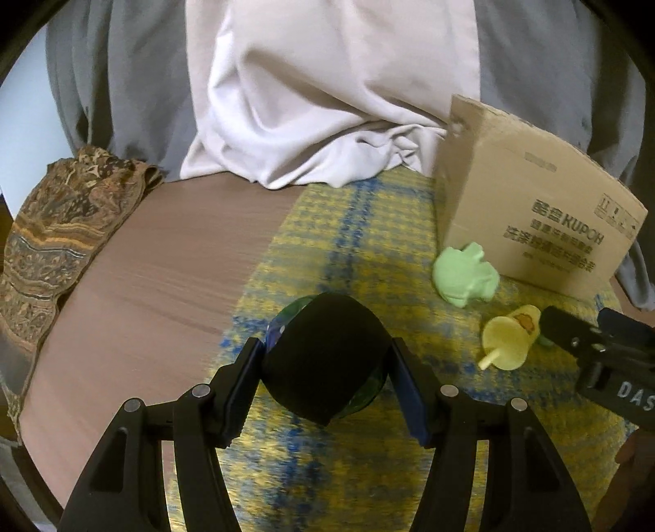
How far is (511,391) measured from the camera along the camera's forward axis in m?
0.136

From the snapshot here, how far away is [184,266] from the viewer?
0.239m

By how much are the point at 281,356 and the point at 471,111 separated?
0.221 metres

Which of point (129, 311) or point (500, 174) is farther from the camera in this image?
point (129, 311)

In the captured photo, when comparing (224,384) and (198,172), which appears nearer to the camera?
(224,384)

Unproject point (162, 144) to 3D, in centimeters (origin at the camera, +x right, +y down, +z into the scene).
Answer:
(-36.8, -30.0, 42.5)

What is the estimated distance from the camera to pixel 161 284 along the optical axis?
0.223 meters

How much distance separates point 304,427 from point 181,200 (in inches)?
14.53

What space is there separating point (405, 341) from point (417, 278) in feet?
0.219

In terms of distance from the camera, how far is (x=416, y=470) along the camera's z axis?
0.362 ft

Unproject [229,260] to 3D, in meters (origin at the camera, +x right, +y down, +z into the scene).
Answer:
(-0.097, -0.017, 0.242)

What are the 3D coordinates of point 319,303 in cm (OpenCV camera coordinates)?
(-0.2, 1.1, 10.1)

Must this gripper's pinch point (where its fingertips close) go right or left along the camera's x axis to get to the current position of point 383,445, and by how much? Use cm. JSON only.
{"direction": "right", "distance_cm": 3.5}

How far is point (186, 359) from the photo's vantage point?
16.7 cm

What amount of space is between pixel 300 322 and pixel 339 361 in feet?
0.069

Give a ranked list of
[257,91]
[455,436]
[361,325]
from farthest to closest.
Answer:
[257,91] → [361,325] → [455,436]

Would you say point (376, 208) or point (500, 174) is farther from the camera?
point (376, 208)

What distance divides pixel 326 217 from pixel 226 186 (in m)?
0.191

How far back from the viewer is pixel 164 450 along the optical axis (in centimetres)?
11.6

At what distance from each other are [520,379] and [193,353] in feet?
0.848

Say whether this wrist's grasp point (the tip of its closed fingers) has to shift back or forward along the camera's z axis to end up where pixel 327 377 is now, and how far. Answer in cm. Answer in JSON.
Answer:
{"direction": "back", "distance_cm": 4.2}

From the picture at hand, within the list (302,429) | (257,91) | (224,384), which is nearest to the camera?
(224,384)

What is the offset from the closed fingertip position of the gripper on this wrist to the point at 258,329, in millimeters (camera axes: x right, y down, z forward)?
(-50, 4, 52)

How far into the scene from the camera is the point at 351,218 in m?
0.280

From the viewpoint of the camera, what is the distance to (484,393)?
0.139 metres

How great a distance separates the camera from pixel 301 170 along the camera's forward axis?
32.9cm

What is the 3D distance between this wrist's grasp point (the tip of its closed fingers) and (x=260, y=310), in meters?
0.082
